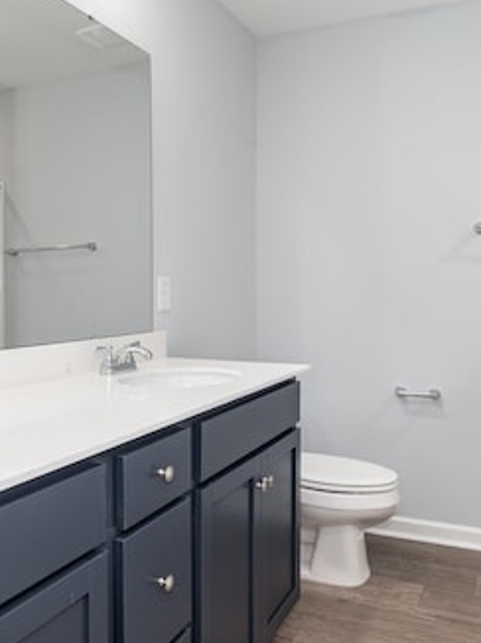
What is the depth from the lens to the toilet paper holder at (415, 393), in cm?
265.0
